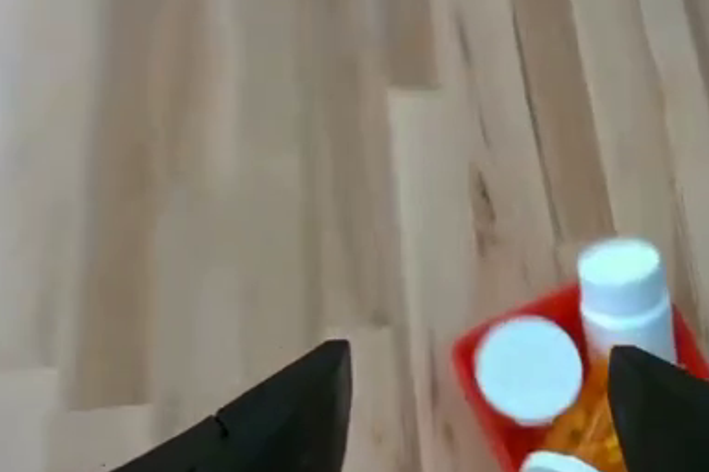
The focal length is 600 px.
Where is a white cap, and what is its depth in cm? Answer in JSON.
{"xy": [527, 356], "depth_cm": 25.8}
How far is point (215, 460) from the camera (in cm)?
6.3
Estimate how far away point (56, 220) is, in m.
0.301
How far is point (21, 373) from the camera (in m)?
0.279
